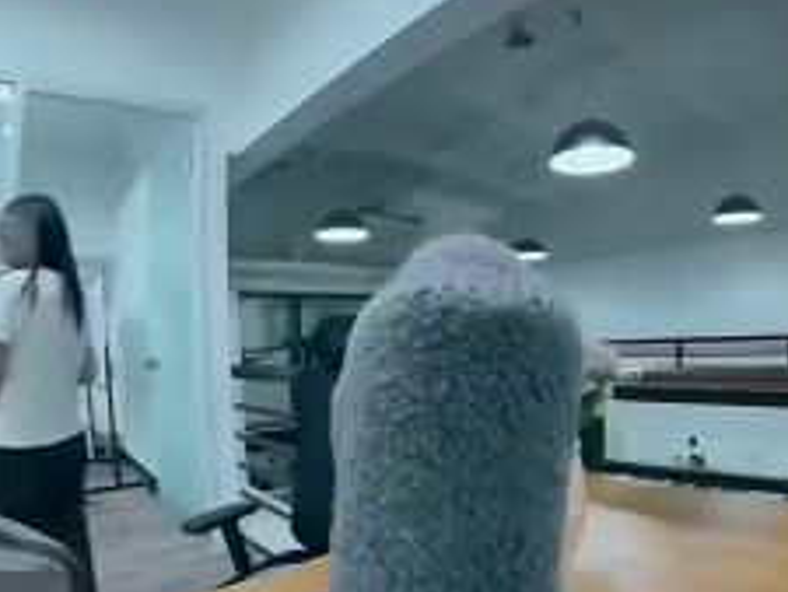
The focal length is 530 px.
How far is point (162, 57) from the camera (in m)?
2.44
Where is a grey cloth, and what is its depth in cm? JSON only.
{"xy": [460, 380], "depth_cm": 6.8}
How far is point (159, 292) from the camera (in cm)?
316.2
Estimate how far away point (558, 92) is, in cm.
414.8
